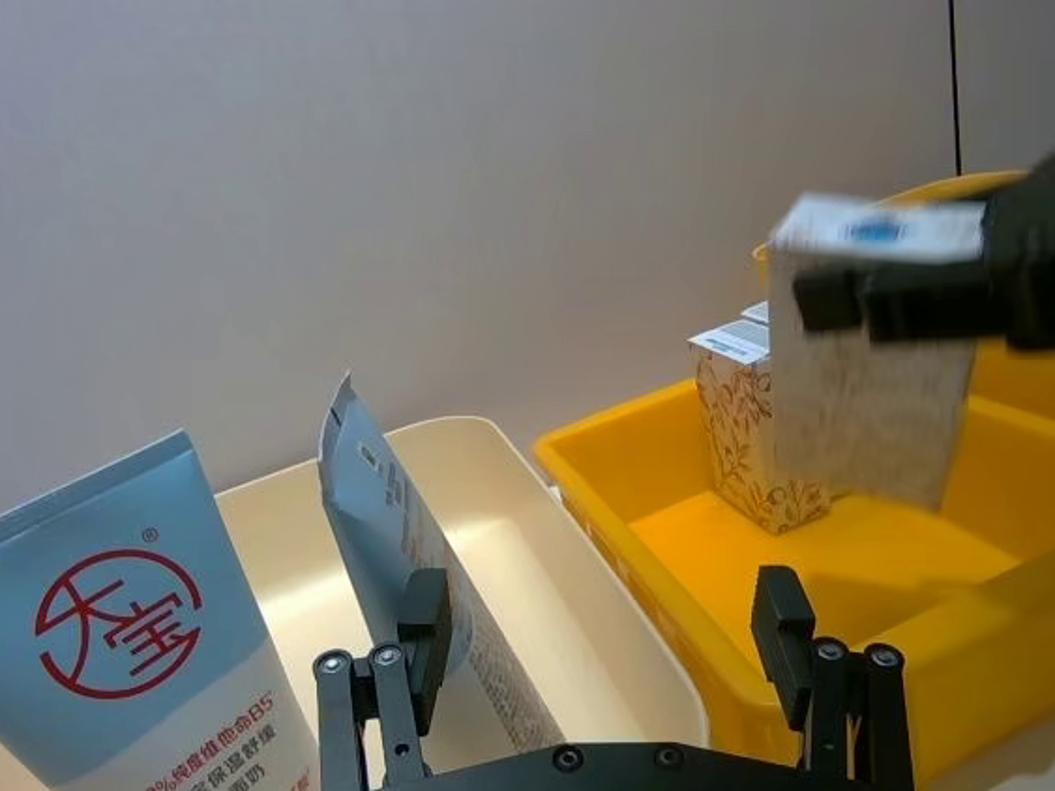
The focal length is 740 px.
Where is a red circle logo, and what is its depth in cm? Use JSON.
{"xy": [118, 613], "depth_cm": 19.4}
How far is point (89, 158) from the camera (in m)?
0.372
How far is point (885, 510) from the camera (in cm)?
38.0
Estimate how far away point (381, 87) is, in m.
0.408
